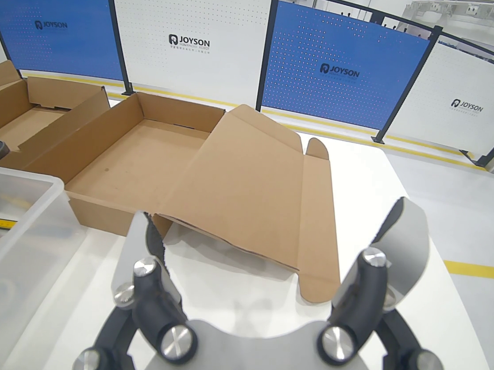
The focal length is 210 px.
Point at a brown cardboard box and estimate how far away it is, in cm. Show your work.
Location: (235, 176)
Opposite edges: (72, 133), (334, 222)
Size in pixels = √((334 − 72)² + (222 − 133)²) = 277 px
Real size ≈ 48.1 cm
Depth = focal length × real size / size in pixels = 210 × 48.1 / 277 = 36.5 cm
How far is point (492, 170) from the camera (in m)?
2.357
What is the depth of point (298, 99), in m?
2.325
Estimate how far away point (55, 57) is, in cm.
214.4
